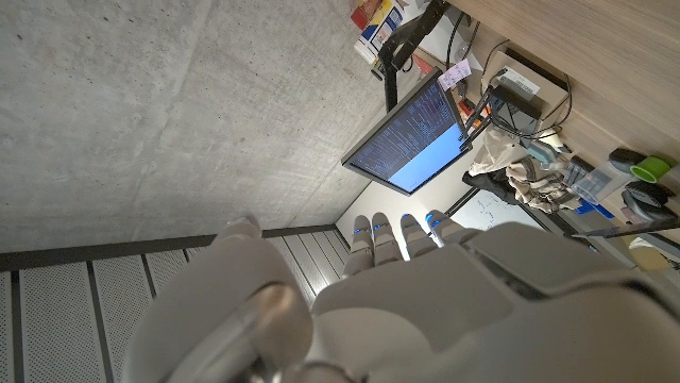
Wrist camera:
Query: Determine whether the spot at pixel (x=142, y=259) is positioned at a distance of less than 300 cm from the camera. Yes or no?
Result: Yes.
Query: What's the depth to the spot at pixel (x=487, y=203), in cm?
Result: 174.3 cm.
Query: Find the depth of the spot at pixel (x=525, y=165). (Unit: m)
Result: 1.087 m.
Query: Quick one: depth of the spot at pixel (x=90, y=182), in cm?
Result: 94.4 cm.
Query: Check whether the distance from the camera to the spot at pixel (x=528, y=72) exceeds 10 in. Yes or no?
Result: Yes.
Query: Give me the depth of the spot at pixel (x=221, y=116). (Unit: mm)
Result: 1076 mm.
